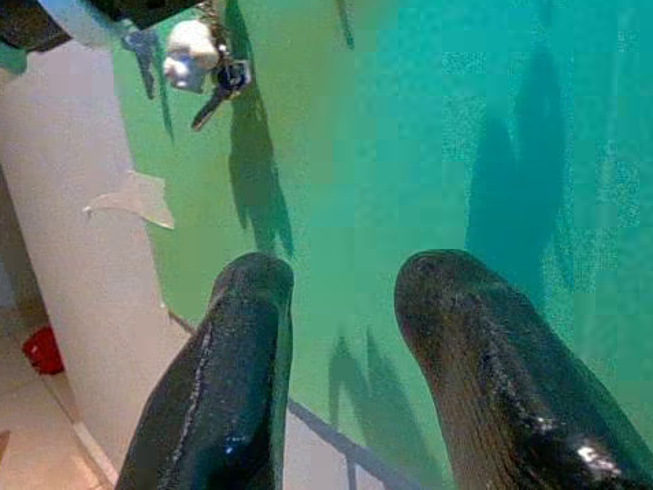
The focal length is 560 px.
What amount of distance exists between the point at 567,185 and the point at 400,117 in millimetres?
72

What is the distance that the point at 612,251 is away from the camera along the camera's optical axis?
0.560 feet

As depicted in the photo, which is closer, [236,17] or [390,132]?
[390,132]

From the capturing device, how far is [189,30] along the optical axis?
0.281 metres

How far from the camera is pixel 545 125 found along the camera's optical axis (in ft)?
0.573

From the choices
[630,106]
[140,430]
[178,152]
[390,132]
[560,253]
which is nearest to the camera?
[140,430]

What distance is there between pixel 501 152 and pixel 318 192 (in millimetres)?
109

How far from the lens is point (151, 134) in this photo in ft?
1.378

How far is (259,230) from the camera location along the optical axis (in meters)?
0.337

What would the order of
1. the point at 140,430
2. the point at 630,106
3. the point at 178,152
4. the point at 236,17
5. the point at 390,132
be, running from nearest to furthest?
the point at 140,430 → the point at 630,106 → the point at 390,132 → the point at 236,17 → the point at 178,152

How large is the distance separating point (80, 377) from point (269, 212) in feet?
2.782

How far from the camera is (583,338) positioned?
0.615 feet

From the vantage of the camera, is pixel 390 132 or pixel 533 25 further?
pixel 390 132

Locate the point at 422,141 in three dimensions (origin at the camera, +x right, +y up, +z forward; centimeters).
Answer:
(3.7, 4.0, 21.5)

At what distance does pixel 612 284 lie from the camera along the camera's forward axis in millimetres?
174

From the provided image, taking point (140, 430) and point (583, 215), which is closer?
point (140, 430)

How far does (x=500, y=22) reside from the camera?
0.576 feet

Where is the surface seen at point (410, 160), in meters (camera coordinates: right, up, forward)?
(0.033, 0.034, 0.223)

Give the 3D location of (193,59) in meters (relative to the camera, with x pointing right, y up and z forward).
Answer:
(-0.069, 0.096, 0.282)

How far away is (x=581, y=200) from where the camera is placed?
0.570ft

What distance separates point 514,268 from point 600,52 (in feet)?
0.254

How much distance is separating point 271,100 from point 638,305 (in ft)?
0.634

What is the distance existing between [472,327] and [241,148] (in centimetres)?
26.7
